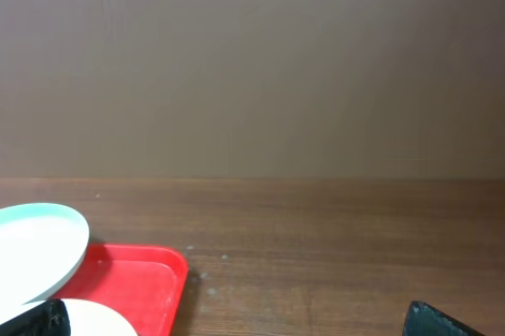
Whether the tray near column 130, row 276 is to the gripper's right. No
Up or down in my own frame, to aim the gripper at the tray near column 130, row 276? In the gripper frame, pointing straight at the tray near column 130, row 276 requires the gripper to move down.
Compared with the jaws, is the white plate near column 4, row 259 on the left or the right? With respect to the fingers, the white plate near column 4, row 259 is located on the left.
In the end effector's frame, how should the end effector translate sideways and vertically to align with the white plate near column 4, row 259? To line the gripper up with the white plate near column 4, row 259 in its own frame, it should move 273 millimeters to the left and 172 millimeters down.
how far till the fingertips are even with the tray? Ignoring sideways offset, the tray is ahead of the fingertips along the approach axis by 241 millimeters.
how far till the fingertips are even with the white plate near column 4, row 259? The axial distance from the jaws to the white plate near column 4, row 259 is 260 millimeters.
